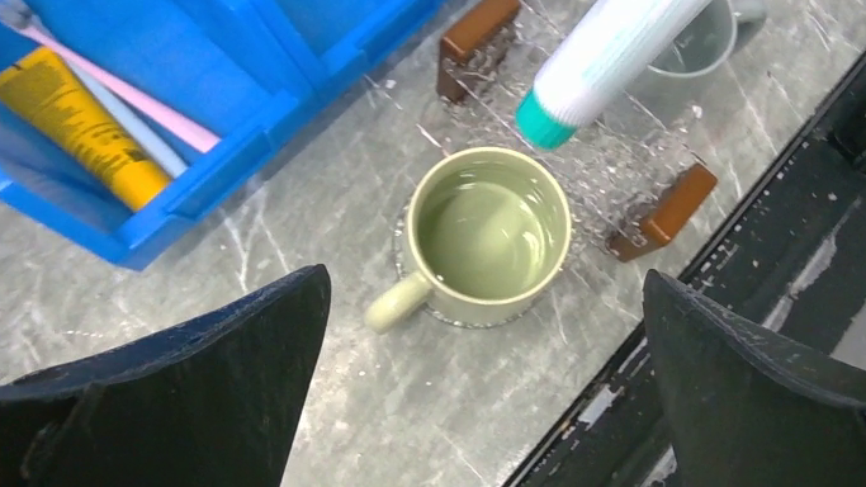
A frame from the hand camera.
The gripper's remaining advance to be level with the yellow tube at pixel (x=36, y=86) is 8.1 in.
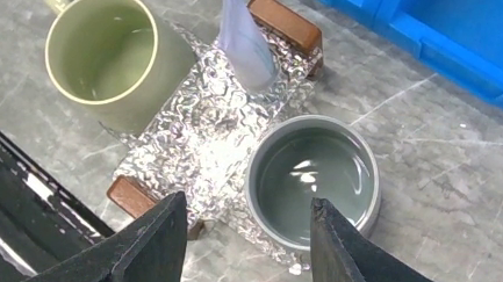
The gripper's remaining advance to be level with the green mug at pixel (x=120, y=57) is 10.7 in.
